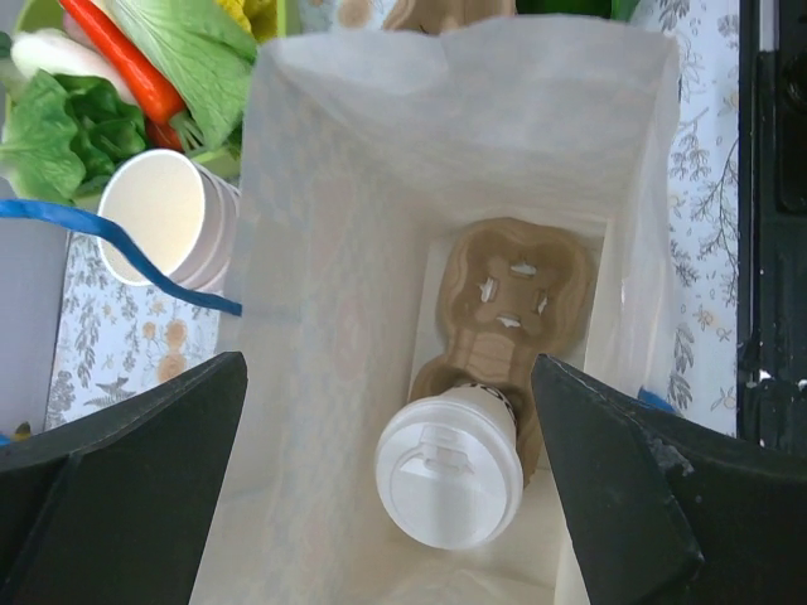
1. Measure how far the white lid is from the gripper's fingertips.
159 mm in a straight line.
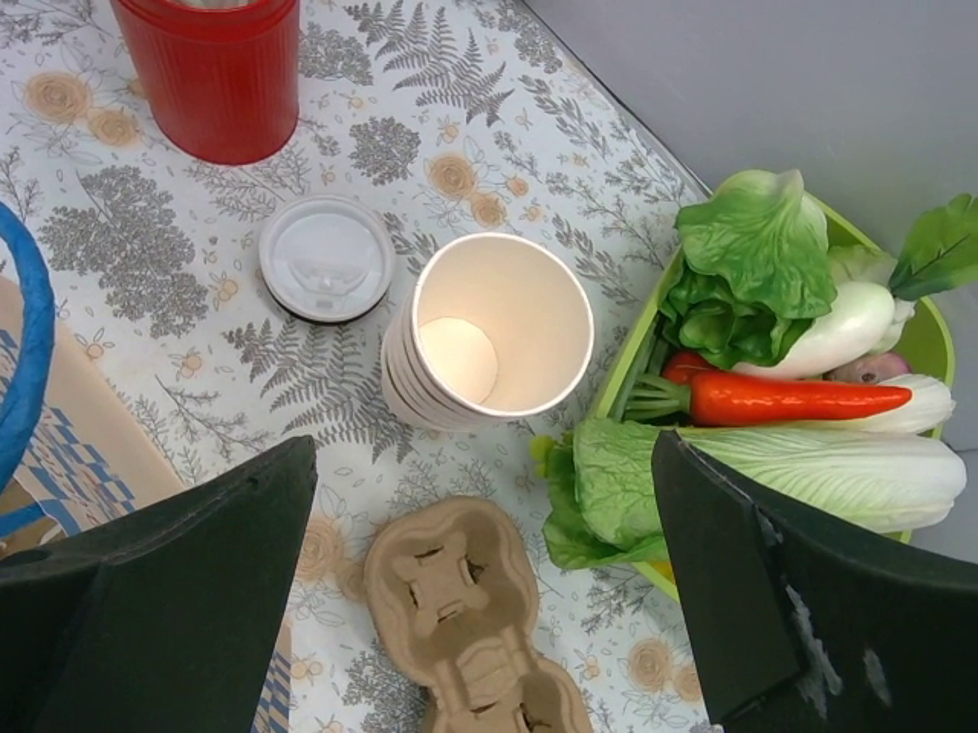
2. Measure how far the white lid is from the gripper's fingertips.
321 mm in a straight line.
